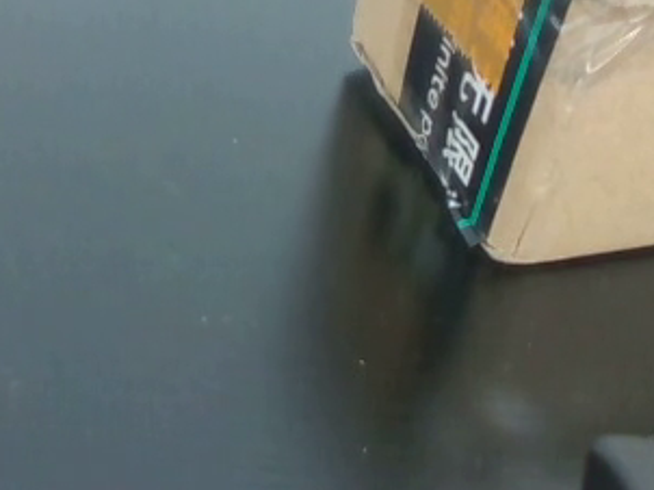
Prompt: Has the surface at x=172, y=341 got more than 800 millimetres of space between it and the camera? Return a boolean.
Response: false

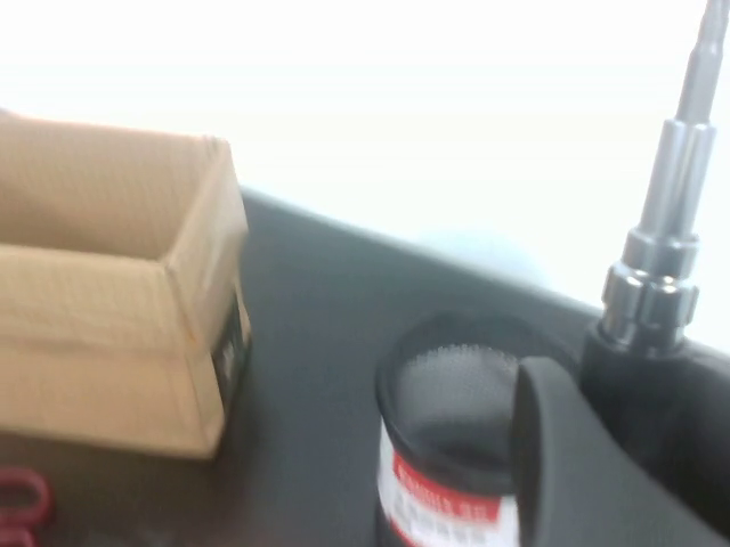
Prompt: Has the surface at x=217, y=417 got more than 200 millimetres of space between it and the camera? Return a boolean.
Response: true

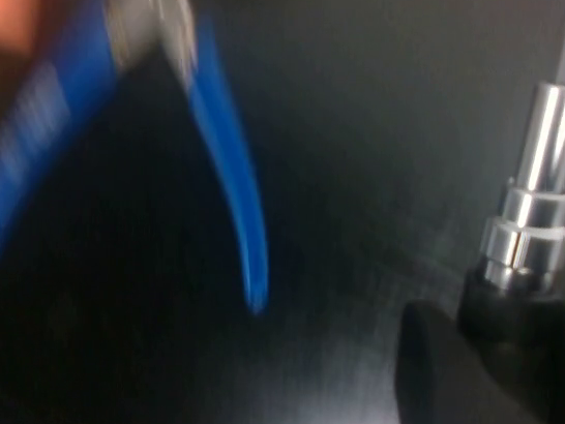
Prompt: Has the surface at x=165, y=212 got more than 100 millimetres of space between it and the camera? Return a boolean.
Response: true

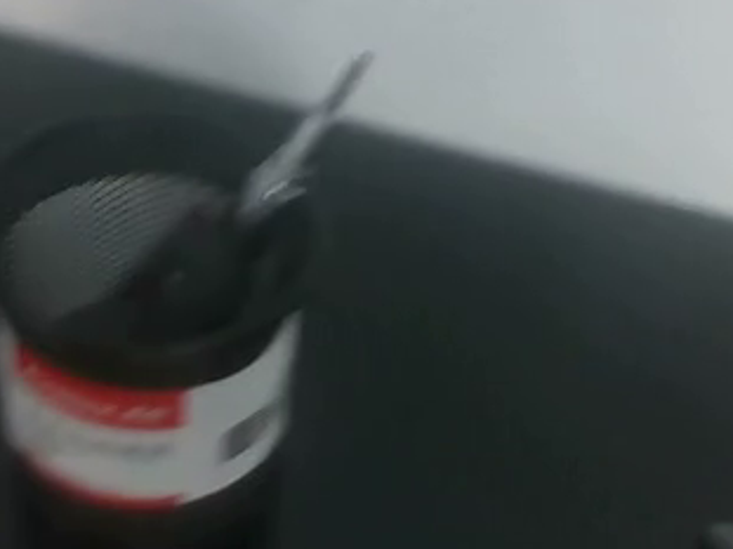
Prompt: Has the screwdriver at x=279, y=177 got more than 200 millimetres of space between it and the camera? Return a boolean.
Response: true

